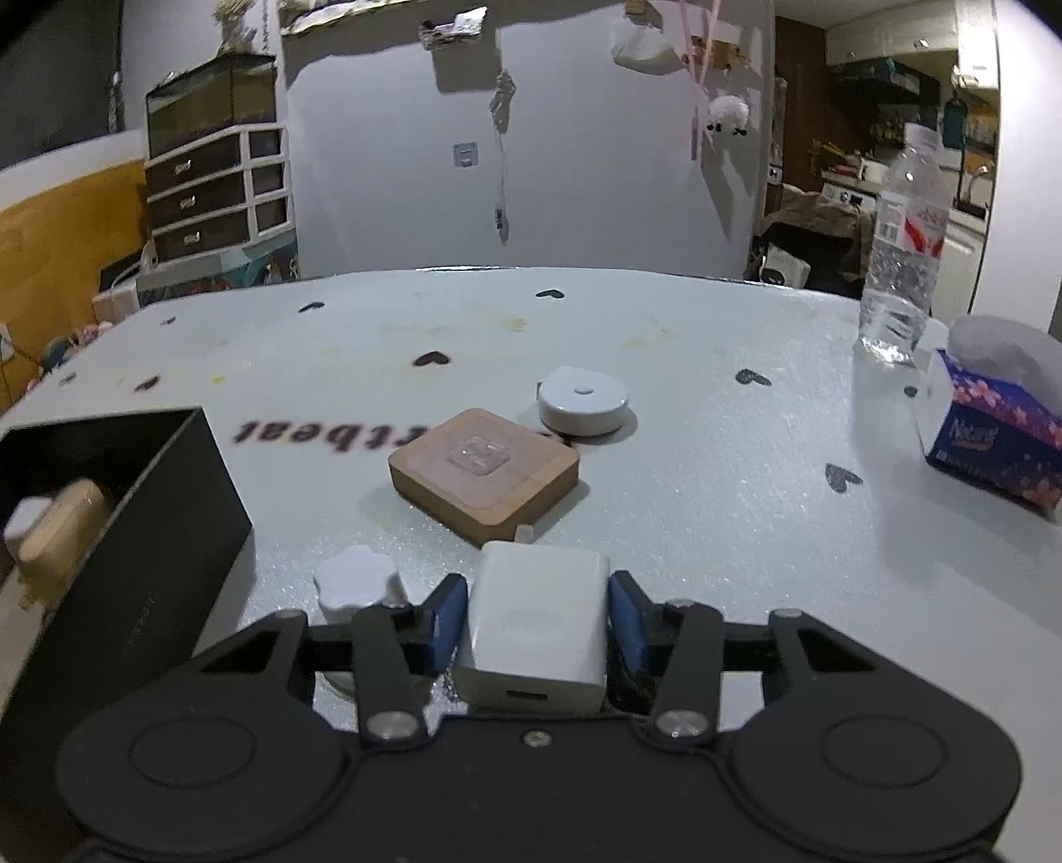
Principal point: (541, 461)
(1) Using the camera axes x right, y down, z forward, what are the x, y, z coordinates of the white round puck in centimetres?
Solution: 2.2, -3.2, 26.5
